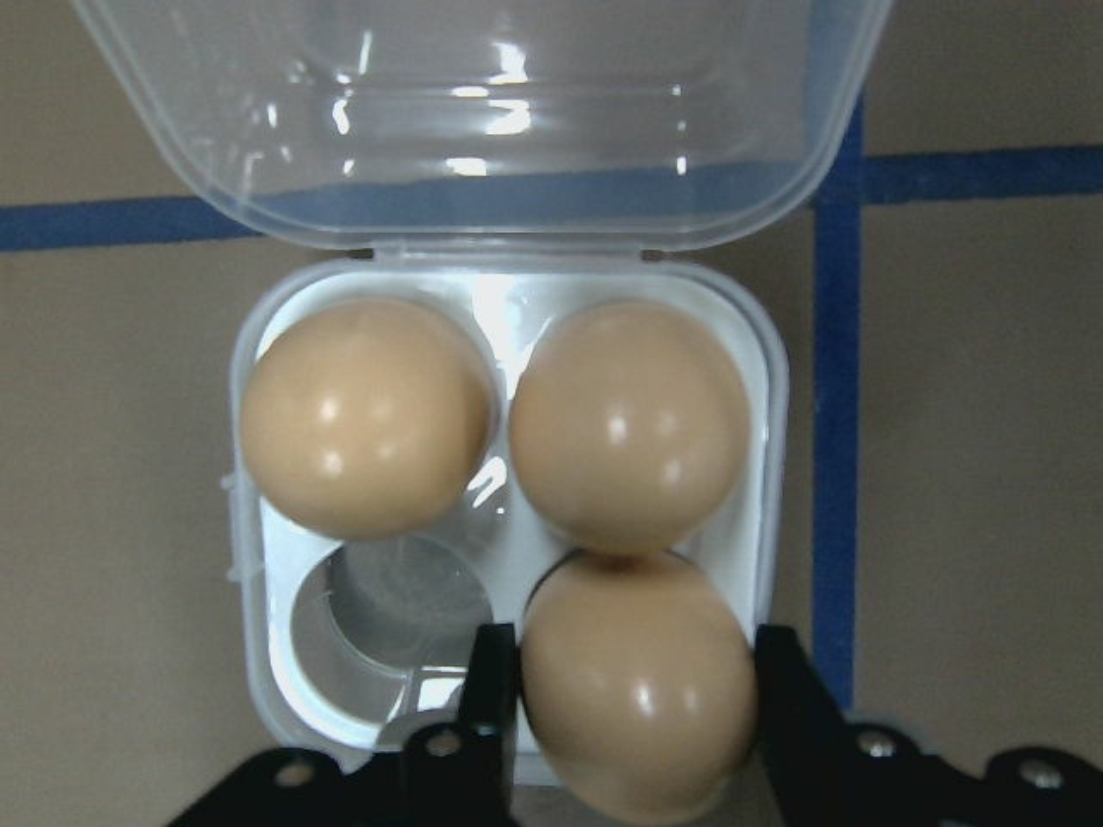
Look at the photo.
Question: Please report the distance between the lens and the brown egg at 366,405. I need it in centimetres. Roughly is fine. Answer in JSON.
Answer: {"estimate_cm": 12}

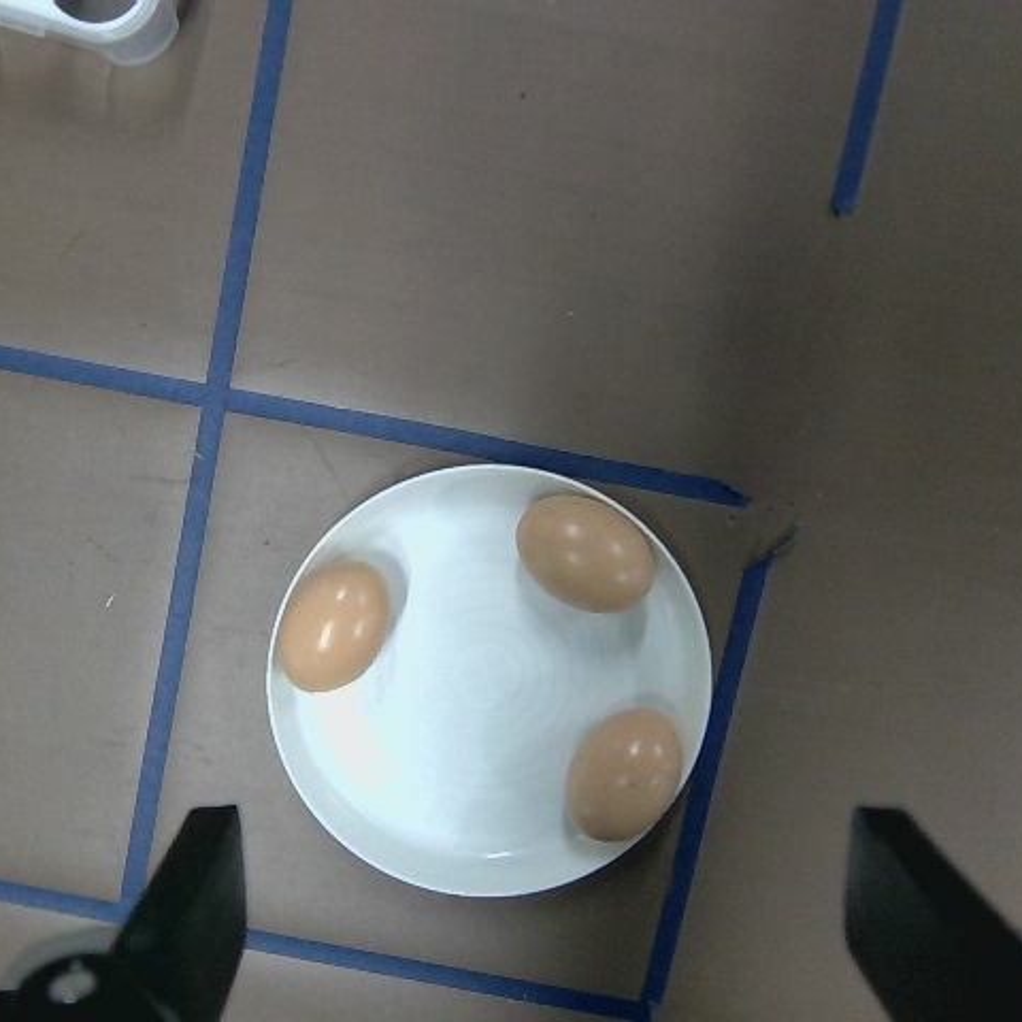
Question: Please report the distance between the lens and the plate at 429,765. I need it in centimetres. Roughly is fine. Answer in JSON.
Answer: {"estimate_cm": 46}

